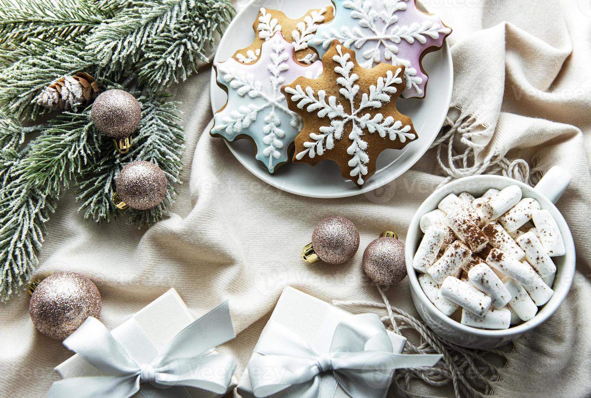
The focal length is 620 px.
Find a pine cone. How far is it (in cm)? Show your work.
Pixel: (69, 92)
Opposite edges: (36, 101), (97, 84)
Size in the image = √((97 − 36)² + (101 − 84)²) = 63 px
Real size ≈ 4.0 cm
Depth = focal length × real size / size in the image = 620 × 4.0 / 63 = 39.4 cm
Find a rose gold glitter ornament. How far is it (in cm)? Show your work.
Pixel: (62, 303)
Opposite edges: (31, 319), (96, 287)
Size in the image = √((96 − 31)² + (319 − 287)²) = 72 px
Real size ≈ 4.5 cm
Depth = focal length × real size / size in the image = 620 × 4.5 / 72 = 38.8 cm
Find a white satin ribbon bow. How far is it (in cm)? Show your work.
Pixel: (343, 361)
Opposite edges: (247, 366), (441, 356)
Size in the image = √((441 − 247)² + (366 − 356)²) = 194 px
Real size ≈ 11.3 cm
Depth = focal length × real size / size in the image = 620 × 11.3 / 194 = 36.1 cm
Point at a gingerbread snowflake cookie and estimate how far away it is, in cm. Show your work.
Pixel: (349, 113)
Opposite edges: (337, 41), (360, 185)
Size in the image = √((360 − 337)² + (185 − 41)²) = 146 px
Real size ≈ 9.3 cm
Depth = focal length × real size / size in the image = 620 × 9.3 / 146 = 39.5 cm
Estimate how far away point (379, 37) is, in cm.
40.5
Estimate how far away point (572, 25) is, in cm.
44.1
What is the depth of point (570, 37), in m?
0.44
